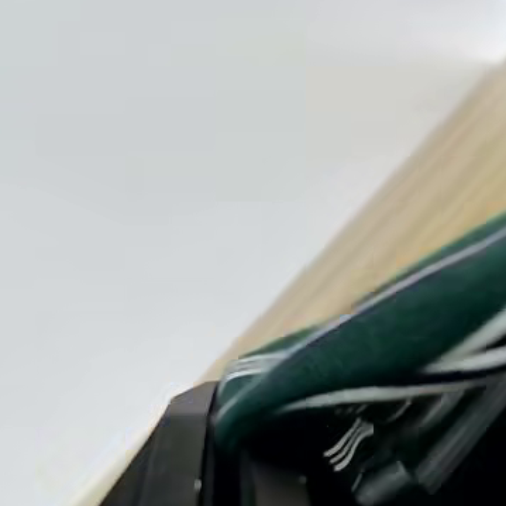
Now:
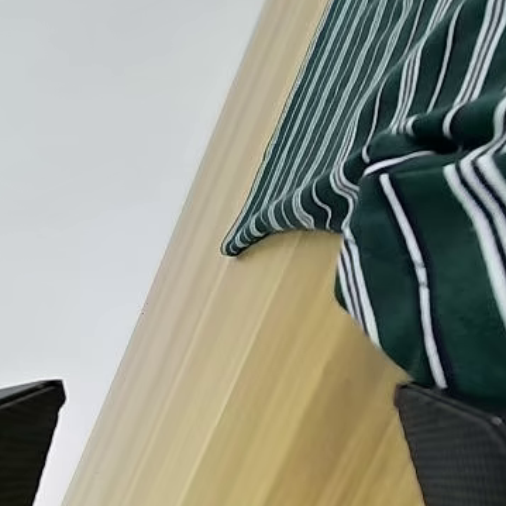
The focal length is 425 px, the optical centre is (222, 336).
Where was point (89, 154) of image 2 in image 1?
[195, 245]
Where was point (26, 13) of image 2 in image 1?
[191, 127]
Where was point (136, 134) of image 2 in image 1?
[239, 243]
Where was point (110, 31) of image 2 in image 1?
[250, 162]
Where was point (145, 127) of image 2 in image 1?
[249, 240]
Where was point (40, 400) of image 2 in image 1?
on the gripper
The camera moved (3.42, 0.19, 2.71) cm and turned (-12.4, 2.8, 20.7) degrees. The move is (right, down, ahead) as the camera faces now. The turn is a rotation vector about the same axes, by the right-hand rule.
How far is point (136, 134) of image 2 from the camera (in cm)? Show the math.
Same point in image 1: (239, 243)
Lens distortion: small
Corrected for the turn = (239, 243) rotated by (12.4, -2.8, -20.7) degrees = (165, 146)
Shift in x = 165 - 136 = 29 px
Pixels from centre = 165 - 222 = -57 px
Depth = (focal length * move right - pixels from centre * move ahead) / shift = (425 * 3.42 - (-57) * 2.71) / 29 = (1453.5 - (-154.47)) / 29 = 1607.97 / 29 = 55.4 cm
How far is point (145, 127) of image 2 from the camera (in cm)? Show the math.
Same point in image 1: (249, 240)
Lens distortion: small
Corrected for the turn = (249, 240) rotated by (12.4, -2.8, -20.7) degrees = (174, 139)
Shift in x = 174 - 145 = 29 px
Pixels from centre = 174 - 222 = -48 px
Depth = (focal length * move right - pixels from centre * move ahead) / shift = (425 * 3.42 - (-48) * 2.71) / 29 = (1453.5 - (-130.08)) / 29 = 1583.58 / 29 = 54.6 cm
